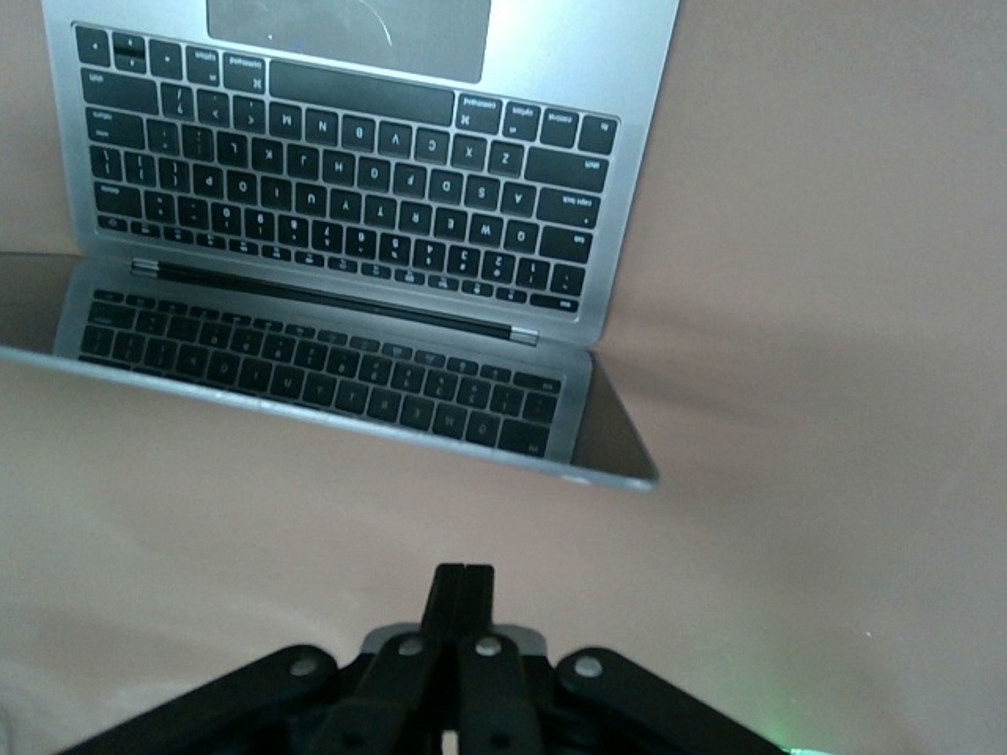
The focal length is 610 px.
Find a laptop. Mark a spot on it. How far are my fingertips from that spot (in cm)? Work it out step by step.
Where the fingertips would meet: pixel (467, 601), depth ≈ 16.4 cm
Laptop: pixel (351, 208), depth ≈ 32.2 cm
Ahead = object depth − fingertip depth = 32.2 − 16.4 = 15.8 cm
Right of the fingertips ≈ -7.2 cm
Down from the fingertips ≈ -15.1 cm
Straight-line distance = √(ahead² + right² + down²) = √(15.8² + (-7.2)² + (-15.1)²) = 23.0 cm
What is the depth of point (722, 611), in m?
0.415
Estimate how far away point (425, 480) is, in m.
0.394
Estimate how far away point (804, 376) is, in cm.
34.6
